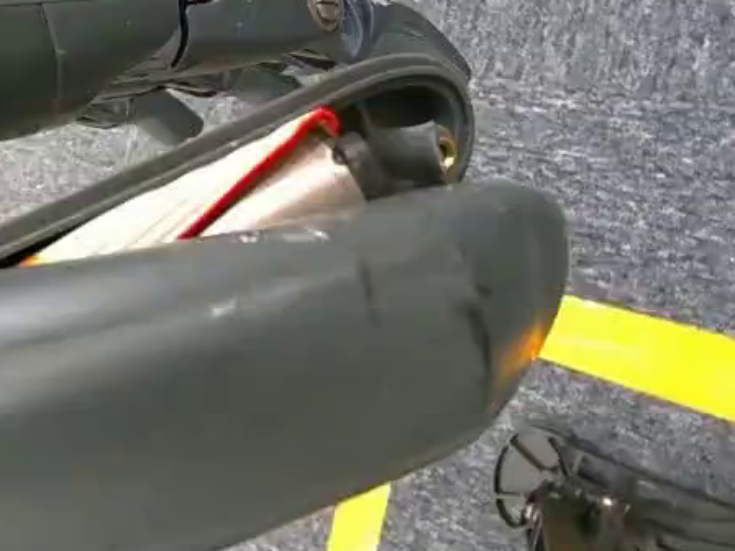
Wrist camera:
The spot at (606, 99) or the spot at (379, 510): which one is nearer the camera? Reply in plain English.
Of the spot at (606, 99) and the spot at (379, 510), the one in front from the camera's view is the spot at (606, 99).
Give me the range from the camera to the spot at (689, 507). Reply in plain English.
The distance between the lens and the spot at (689, 507) is 542 mm.
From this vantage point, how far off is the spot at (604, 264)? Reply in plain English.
The spot at (604, 264) sits 587 mm from the camera.
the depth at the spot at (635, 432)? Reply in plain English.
The estimated depth of the spot at (635, 432) from the camera is 572 mm.
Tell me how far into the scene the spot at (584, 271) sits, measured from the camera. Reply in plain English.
The spot at (584, 271) has a depth from the camera of 596 mm.
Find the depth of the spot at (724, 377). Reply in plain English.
The distance from the camera to the spot at (724, 377) is 540 mm.
